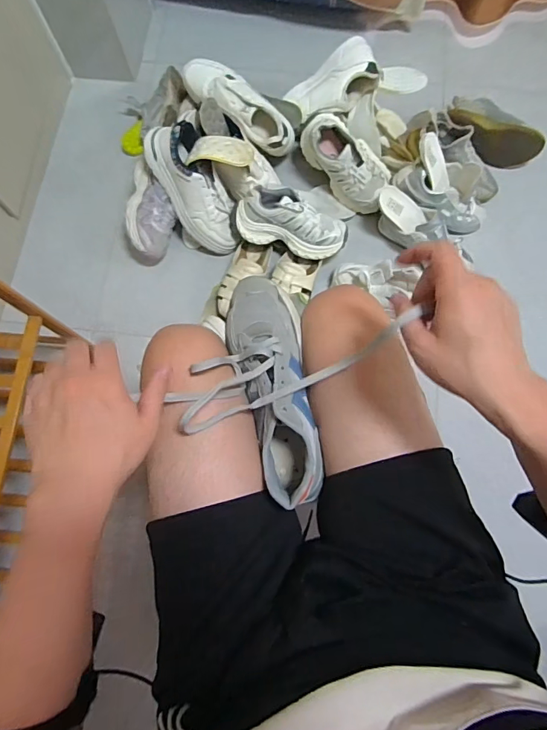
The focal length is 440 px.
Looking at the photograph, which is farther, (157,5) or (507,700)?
(157,5)

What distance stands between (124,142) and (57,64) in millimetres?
292

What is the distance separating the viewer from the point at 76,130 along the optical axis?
1150mm

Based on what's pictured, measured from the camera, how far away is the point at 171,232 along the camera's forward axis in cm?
111.2

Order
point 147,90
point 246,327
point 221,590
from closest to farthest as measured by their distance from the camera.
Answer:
point 221,590, point 246,327, point 147,90

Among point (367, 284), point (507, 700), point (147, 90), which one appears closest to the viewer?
point (507, 700)

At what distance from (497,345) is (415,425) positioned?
7.00 inches

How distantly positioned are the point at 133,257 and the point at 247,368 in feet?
2.321

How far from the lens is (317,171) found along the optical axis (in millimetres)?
1110

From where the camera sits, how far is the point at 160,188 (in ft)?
3.382

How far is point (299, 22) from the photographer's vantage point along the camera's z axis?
4.270 feet

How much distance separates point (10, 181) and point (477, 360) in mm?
1147

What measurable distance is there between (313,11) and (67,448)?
57.59 inches

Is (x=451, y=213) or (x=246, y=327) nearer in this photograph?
(x=246, y=327)

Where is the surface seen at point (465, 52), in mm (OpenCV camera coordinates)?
(575, -933, 1310)

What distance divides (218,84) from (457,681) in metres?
1.161

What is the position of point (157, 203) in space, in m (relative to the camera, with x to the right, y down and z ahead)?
(-0.272, -0.378, 1.030)

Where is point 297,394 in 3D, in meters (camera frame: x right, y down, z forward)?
(0.029, 0.035, 0.512)

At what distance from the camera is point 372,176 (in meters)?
1.030

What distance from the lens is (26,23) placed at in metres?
1.045

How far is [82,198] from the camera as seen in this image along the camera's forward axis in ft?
3.678

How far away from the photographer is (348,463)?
1.616ft
